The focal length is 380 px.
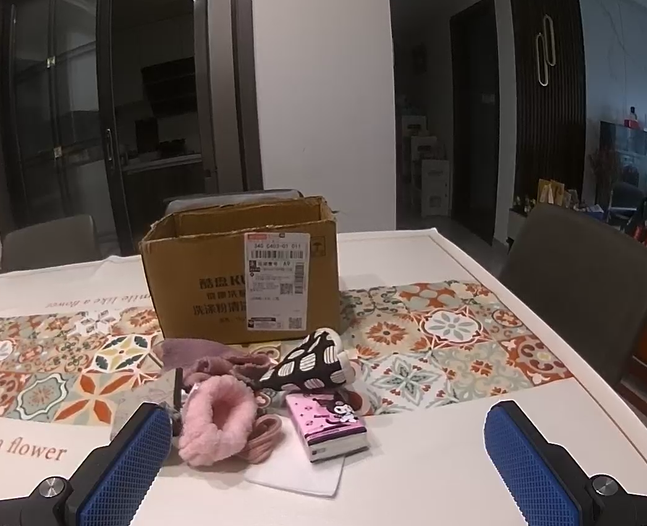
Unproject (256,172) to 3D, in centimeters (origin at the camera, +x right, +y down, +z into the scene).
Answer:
(-28.8, -39.6, 160.7)

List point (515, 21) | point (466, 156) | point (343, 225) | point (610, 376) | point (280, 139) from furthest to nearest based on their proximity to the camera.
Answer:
1. point (466, 156)
2. point (515, 21)
3. point (343, 225)
4. point (280, 139)
5. point (610, 376)

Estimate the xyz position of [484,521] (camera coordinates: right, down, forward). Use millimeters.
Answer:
(120, 190, 217)

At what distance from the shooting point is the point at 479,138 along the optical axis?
9.781 feet

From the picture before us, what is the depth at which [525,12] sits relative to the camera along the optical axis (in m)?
1.973

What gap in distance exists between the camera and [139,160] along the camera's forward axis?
3.420 meters

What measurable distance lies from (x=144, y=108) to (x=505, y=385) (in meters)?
3.971

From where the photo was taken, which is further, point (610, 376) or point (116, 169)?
point (116, 169)

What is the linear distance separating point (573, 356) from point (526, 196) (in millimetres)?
2408

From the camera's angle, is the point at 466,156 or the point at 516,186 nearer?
the point at 516,186

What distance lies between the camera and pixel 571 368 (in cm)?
36.5

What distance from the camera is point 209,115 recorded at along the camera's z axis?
5.630 ft

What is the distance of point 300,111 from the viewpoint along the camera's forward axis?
1.518 meters

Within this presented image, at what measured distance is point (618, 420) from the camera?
0.276 metres

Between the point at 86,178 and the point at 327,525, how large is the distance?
196.4cm

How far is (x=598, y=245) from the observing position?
471 mm

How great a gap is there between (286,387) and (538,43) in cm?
281.6

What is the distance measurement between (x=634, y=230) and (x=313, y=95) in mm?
1380

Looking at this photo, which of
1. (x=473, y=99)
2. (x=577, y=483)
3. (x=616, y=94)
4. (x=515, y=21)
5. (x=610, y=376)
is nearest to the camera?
(x=577, y=483)

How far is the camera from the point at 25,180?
159.3 cm

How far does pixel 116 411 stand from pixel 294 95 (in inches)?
57.21

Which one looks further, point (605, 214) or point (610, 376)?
point (605, 214)

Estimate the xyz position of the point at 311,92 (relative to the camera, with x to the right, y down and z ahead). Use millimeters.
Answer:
(-50, -719, 1493)
